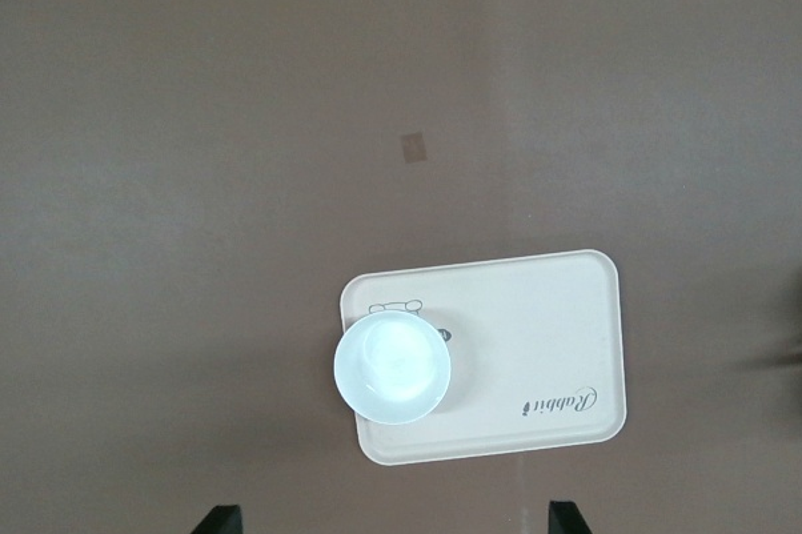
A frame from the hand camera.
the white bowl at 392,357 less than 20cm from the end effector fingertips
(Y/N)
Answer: N.
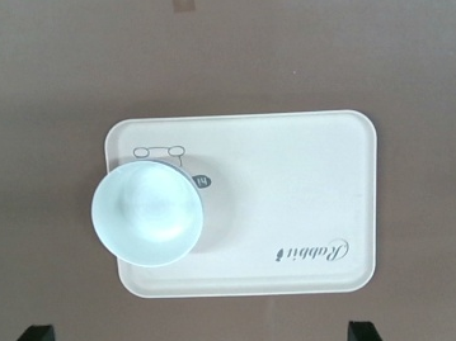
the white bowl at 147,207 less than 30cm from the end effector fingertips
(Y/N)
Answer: N.
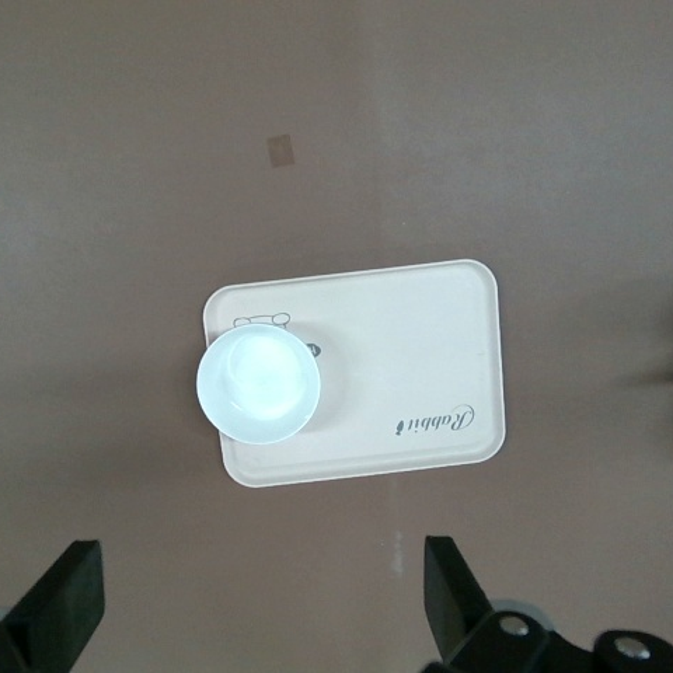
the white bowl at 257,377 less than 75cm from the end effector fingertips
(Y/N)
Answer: Y.
